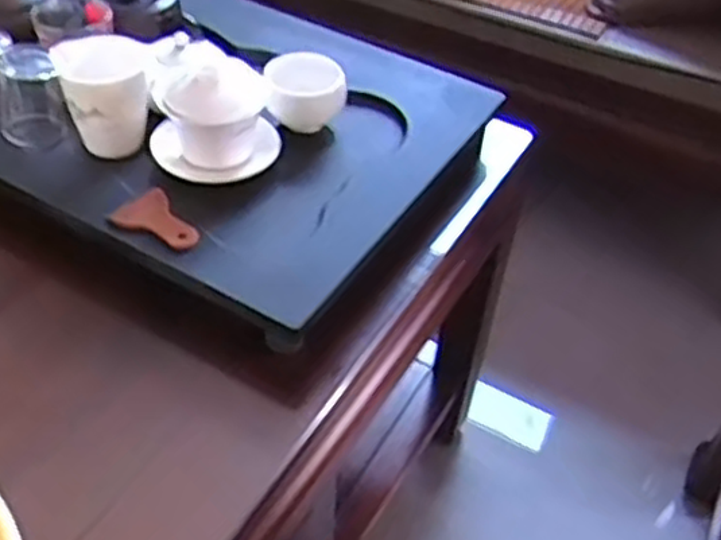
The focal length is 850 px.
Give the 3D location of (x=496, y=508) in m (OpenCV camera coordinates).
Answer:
(0.174, 0.304, 1.089)

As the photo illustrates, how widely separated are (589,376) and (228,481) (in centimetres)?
82.3

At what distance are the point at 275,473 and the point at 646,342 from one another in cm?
79.9

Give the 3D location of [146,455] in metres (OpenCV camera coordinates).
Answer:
(-0.179, 0.156, 0.713)

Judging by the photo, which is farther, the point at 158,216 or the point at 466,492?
the point at 466,492

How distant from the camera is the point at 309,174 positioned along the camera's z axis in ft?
2.492

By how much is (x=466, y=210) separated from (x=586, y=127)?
1.833 feet

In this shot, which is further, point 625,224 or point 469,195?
point 625,224

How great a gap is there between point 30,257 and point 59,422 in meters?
0.153

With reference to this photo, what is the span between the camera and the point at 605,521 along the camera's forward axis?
107.4 centimetres

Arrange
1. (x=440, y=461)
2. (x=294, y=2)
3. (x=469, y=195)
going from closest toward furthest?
(x=469, y=195) → (x=440, y=461) → (x=294, y=2)

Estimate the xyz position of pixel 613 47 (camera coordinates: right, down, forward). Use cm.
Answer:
(37.3, -32.7, 125.3)

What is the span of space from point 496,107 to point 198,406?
0.414 m

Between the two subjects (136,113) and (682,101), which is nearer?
(136,113)

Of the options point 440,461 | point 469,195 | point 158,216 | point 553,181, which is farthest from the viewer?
point 553,181

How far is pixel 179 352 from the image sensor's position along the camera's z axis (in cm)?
72.8

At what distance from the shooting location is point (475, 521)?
3.561 ft

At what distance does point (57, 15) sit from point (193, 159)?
261 millimetres

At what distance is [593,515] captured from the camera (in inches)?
42.43

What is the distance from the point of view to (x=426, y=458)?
3.914 feet

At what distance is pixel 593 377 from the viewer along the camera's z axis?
4.490 feet

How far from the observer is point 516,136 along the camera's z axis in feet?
2.917

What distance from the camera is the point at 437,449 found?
3.908 ft
